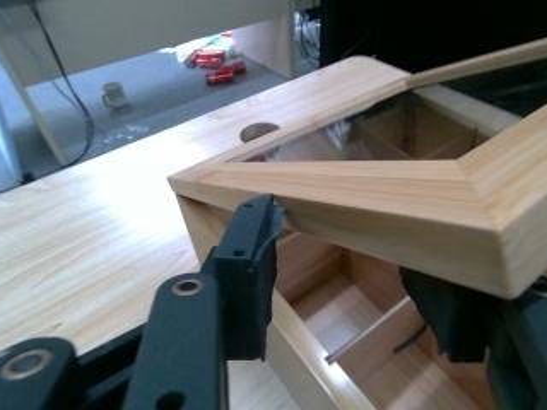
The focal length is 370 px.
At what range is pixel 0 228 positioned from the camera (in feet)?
1.150

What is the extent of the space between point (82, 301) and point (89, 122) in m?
1.739

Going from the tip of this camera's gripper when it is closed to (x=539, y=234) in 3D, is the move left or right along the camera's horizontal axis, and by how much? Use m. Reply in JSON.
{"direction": "right", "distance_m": 0.026}

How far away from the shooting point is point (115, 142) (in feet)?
5.472

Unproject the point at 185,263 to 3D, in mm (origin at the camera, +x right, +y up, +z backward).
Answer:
(-69, -47, -301)

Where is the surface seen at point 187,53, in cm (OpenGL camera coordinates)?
(-52.1, 92.4, -230.4)

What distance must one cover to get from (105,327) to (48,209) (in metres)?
0.156

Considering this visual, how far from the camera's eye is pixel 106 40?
141.9cm

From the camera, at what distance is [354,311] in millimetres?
249

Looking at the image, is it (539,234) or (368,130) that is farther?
(368,130)

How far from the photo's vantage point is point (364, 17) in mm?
1428

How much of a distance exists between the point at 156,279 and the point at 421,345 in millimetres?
197

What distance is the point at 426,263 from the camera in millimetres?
73

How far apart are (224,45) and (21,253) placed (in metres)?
2.282

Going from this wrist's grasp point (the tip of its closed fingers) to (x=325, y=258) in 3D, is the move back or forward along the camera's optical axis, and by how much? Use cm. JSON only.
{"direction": "forward", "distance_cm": 13.8}

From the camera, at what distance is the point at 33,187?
391 millimetres

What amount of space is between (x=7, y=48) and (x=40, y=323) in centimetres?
133.2

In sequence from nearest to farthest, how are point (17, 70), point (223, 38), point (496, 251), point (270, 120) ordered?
1. point (496, 251)
2. point (270, 120)
3. point (17, 70)
4. point (223, 38)

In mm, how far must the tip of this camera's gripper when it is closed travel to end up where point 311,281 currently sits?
152

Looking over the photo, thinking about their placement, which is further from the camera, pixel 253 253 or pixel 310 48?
pixel 310 48

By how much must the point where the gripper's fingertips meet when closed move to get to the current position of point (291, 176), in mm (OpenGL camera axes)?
(-14, 16, -17)

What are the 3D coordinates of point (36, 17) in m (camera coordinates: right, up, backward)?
(-0.755, 0.601, -1.248)

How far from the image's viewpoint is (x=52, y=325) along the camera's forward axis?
0.273 metres

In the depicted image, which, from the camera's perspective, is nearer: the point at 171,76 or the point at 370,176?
the point at 370,176

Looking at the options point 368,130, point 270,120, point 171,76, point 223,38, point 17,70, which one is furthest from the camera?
point 223,38

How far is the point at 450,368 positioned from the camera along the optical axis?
0.206 m

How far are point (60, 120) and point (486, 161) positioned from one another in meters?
2.086
